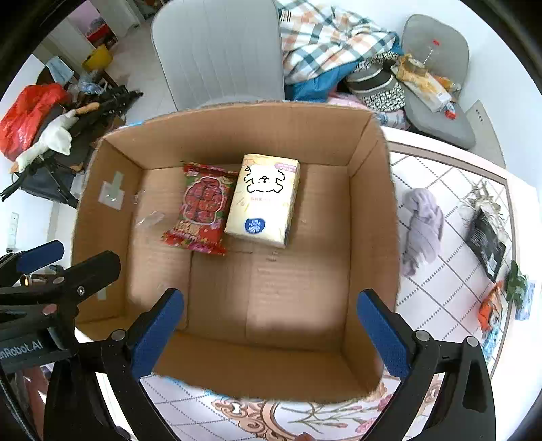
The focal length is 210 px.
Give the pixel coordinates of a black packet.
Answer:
[488, 244]

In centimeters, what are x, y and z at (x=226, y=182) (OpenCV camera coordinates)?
(-5.1, -5.7, 24.0)

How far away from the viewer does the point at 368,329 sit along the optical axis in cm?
8.9

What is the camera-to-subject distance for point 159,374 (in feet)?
0.409

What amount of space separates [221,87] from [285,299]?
0.648 m

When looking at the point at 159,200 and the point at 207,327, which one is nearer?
the point at 207,327

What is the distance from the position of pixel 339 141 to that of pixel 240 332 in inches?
9.64

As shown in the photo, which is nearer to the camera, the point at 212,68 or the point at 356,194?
the point at 356,194

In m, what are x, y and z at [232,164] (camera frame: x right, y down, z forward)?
(-0.047, -0.085, 0.260)

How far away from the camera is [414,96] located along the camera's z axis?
55.7 centimetres

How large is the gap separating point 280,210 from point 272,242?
0.107ft

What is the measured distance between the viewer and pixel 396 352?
6.2 centimetres

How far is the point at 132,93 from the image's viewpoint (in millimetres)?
1151

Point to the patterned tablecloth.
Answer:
[451,295]

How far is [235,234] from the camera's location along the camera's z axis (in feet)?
0.682

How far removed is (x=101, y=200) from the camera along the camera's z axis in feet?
0.679

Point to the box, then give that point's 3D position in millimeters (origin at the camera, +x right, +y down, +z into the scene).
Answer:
(373, 237), at (92, 7, 169)

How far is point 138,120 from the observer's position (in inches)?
46.71

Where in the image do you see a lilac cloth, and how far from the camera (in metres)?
(422,231), 0.215 metres

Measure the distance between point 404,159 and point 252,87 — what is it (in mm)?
517

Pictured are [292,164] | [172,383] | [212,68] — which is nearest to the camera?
[292,164]
